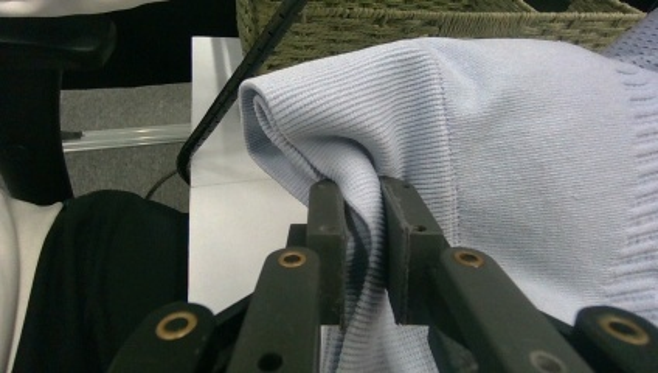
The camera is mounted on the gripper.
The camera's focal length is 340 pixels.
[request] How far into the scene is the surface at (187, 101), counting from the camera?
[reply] 53.8 inches
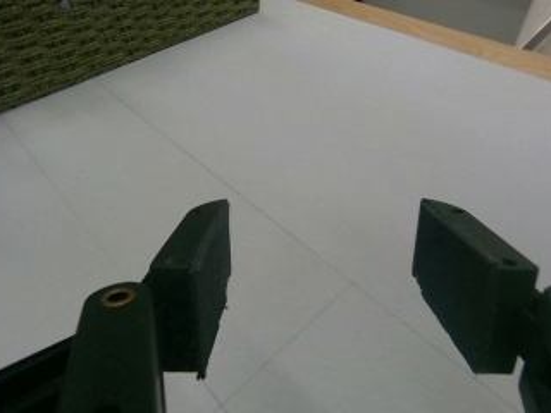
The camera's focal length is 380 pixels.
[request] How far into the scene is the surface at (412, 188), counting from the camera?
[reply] 10.2 inches
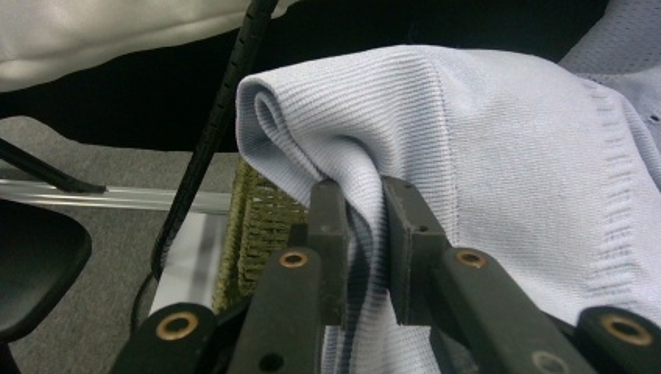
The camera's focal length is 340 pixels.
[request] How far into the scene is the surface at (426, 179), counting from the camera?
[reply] 4.5 inches
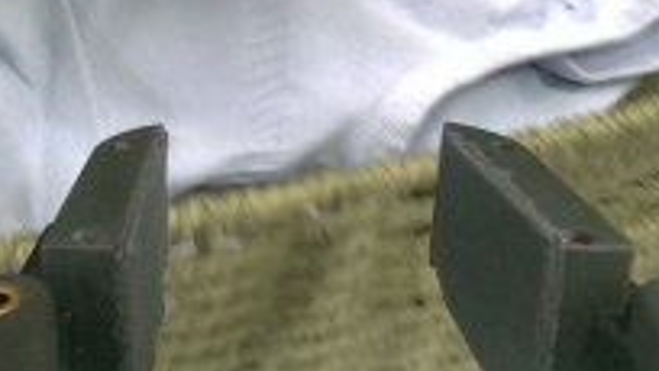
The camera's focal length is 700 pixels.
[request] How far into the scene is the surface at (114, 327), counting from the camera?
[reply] 2.8 inches
